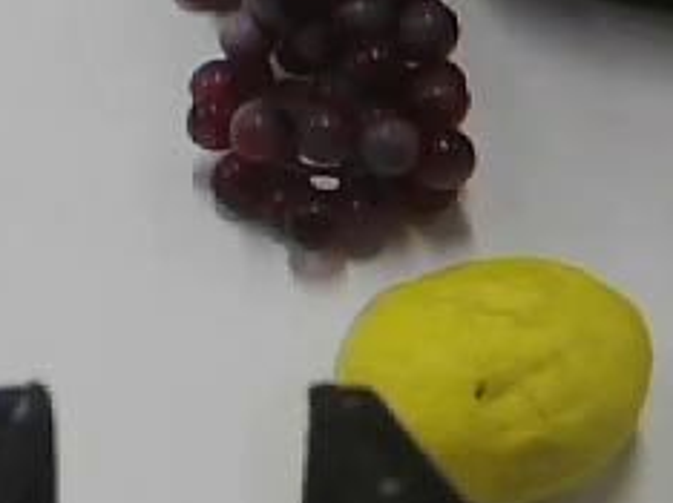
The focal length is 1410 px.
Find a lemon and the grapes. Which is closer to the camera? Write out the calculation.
Lemon: pixel (498, 377), depth: about 31.7 cm
Grapes: pixel (320, 56), depth: about 40.0 cm
Depths: 31.7 < 40.0
Closer to the camera: lemon
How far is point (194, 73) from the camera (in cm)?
44.4
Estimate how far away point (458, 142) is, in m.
0.396
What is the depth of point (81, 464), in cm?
36.4
